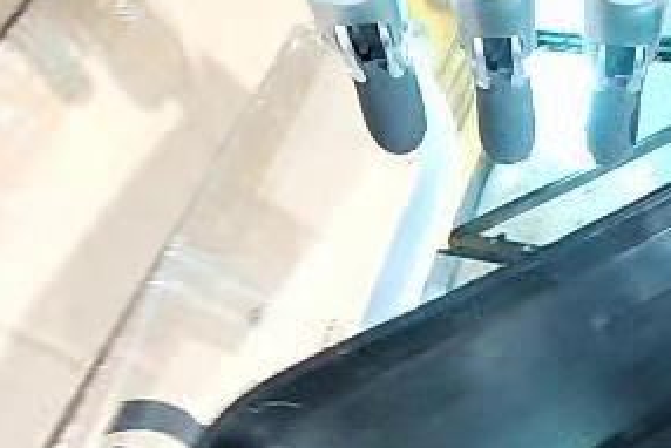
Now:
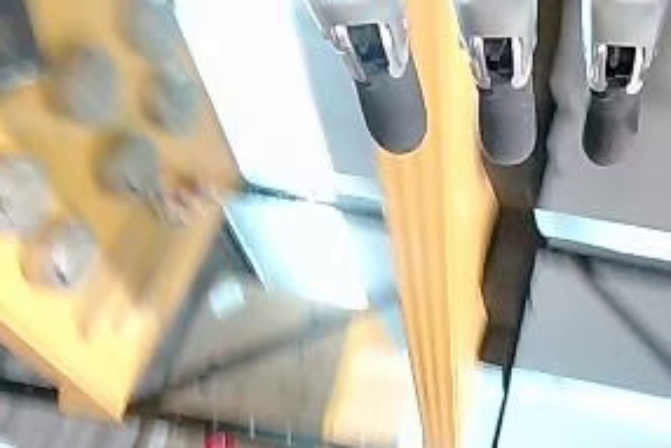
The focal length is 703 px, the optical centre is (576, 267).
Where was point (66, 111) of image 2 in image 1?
out of view
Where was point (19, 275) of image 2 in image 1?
hidden
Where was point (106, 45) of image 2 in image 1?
out of view
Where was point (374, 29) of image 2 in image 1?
on the gripper
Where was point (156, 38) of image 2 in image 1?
out of view
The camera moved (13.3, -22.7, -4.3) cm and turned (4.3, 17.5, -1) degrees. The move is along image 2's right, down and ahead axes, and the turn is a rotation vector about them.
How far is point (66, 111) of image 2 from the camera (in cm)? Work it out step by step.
In image 1: out of view, so can't triangulate
Depth by eye ≈ 74.2 cm
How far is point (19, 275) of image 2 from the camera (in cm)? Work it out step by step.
In image 1: hidden, so can't triangulate
Depth by eye ≈ 74.4 cm
